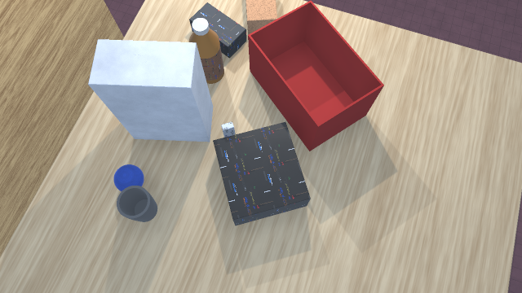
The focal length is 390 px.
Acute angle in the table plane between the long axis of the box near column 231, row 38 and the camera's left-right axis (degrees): 39
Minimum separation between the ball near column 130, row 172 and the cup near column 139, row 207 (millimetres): 7
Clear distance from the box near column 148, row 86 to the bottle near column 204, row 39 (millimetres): 56
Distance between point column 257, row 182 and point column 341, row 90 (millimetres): 299
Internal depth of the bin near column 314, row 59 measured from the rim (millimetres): 131
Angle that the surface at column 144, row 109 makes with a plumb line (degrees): 0
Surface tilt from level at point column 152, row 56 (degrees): 0
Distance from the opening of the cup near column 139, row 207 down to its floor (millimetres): 73
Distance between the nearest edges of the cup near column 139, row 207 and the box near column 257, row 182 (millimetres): 134
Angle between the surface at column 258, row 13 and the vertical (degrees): 90
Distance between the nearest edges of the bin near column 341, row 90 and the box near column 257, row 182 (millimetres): 24
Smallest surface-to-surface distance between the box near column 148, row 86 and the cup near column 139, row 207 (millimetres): 118
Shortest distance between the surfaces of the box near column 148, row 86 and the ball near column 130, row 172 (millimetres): 66
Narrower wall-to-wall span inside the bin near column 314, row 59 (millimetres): 143
